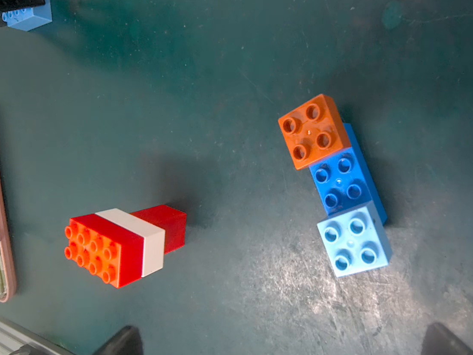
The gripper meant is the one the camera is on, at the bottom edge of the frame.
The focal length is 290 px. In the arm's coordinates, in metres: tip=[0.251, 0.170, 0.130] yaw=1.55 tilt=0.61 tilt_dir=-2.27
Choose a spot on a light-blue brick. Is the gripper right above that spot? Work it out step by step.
Light-blue brick: pixel (354, 239)
Spot straight below the gripper: (340, 265)
Error right in the image ≈ 0.006 m
Error up in the image ≈ 0.014 m
Image right, in the arm's axes = (cos(yaw), sin(yaw)) = (cos(1.55), sin(1.55)) = (0.021, 1.000)
Image up, in the arm's axes = (-sin(yaw), cos(yaw)) = (-1.000, 0.021)
Move = error right × image right + error up × image up = 0.006 × (0.021, 1.000) + 0.014 × (-1.000, 0.021) = (-0.014, 0.006) m
New position = tip + move = (0.251, 0.170) + (-0.014, 0.006) = (0.237, 0.176) m
Length of the move = √((-0.014)² + 0.006²) = 0.015 m
Lined up (within 0.02 m)? 0.015 < 0.02, so yes
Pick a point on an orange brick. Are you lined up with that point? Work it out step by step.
Orange brick: pixel (310, 130)
Spot straight below the gripper: (340, 265)
Error right in the image ≈ -0.021 m
Error up in the image ≈ 0.072 m
Image right, in the arm's axes = (cos(yaw), sin(yaw)) = (cos(1.55), sin(1.55)) = (0.021, 1.000)
Image up, in the arm's axes = (-sin(yaw), cos(yaw)) = (-1.000, 0.021)
Move = error right × image right + error up × image up = -0.021 × (0.021, 1.000) + 0.072 × (-1.000, 0.021) = (-0.072, -0.019) m
New position = tip + move = (0.251, 0.170) + (-0.072, -0.019) = (0.179, 0.151) m
Length of the move = √((-0.072)² + (-0.019)²) = 0.074 m
Lined up (within 0.02 m)? 0.074 ≥ 0.02, so no
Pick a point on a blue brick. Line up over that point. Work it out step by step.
Blue brick: pixel (343, 182)
Spot straight below the gripper: (340, 265)
Error right in the image ≈ -0.006 m
Error up in the image ≈ 0.043 m
Image right, in the arm's axes = (cos(yaw), sin(yaw)) = (cos(1.55), sin(1.55)) = (0.021, 1.000)
Image up, in the arm's axes = (-sin(yaw), cos(yaw)) = (-1.000, 0.021)
Move = error right × image right + error up × image up = -0.006 × (0.021, 1.000) + 0.043 × (-1.000, 0.021) = (-0.043, -0.005) m
New position = tip + move = (0.251, 0.170) + (-0.043, -0.005) = (0.208, 0.165) m
Length of the move = √((-0.043)² + (-0.005)²) = 0.043 m
Lined up to begin with (within 0.02 m)? 0.043 ≥ 0.02, so no
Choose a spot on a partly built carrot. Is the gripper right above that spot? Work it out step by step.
Partly built carrot: pixel (125, 239)
Spot straight below the gripper: (340, 265)
Error right in the image ≈ -0.151 m
Error up in the image ≈ -0.001 m
Image right, in the arm's axes = (cos(yaw), sin(yaw)) = (cos(1.55), sin(1.55)) = (0.021, 1.000)
Image up, in the arm's axes = (-sin(yaw), cos(yaw)) = (-1.000, 0.021)
Move = error right × image right + error up × image up = -0.151 × (0.021, 1.000) + (-0.001) × (-1.000, 0.021) = (-0.002, -0.151) m
New position = tip + move = (0.251, 0.170) + (-0.002, -0.151) = (0.249, 0.019) m
Length of the move = √((-0.002)² + (-0.151)²) = 0.151 m
Lined up (within 0.02 m)? 0.151 ≥ 0.02, so no
